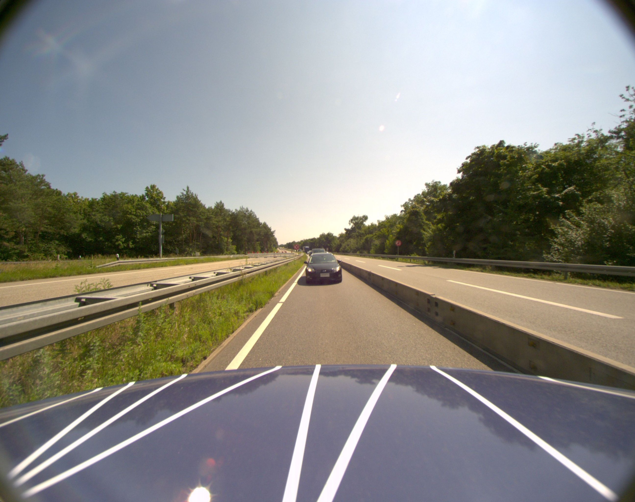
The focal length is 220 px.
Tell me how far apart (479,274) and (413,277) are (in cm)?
437

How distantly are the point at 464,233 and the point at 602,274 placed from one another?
47.8ft

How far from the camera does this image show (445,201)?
22.3 metres

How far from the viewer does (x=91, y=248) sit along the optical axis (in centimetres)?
4158

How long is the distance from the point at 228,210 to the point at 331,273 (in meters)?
58.1

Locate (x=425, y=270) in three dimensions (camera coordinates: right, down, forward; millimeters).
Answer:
(7923, 1291, 16508)

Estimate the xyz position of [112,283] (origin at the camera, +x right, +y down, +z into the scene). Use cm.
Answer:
(-935, 137, 1008)

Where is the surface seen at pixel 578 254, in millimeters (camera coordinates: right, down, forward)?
(13039, 57, 11201)

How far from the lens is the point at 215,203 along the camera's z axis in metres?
59.5

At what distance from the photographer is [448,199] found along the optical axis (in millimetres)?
22239

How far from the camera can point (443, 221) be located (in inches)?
976

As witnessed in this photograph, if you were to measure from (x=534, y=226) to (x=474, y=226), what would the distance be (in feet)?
19.5

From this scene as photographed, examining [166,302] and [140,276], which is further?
[140,276]

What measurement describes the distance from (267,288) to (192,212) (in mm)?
51695

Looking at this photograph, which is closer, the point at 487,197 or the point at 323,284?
the point at 323,284

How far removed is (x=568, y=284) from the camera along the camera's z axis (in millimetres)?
9101

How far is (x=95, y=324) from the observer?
257 cm

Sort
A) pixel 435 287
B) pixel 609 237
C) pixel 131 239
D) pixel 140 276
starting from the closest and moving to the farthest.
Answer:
pixel 435 287
pixel 609 237
pixel 140 276
pixel 131 239

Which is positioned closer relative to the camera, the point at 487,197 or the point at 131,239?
the point at 487,197

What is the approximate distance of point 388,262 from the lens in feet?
88.6

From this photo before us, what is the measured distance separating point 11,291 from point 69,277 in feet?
17.6

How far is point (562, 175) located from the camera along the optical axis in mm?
22060

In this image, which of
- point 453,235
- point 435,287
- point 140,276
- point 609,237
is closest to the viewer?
point 435,287
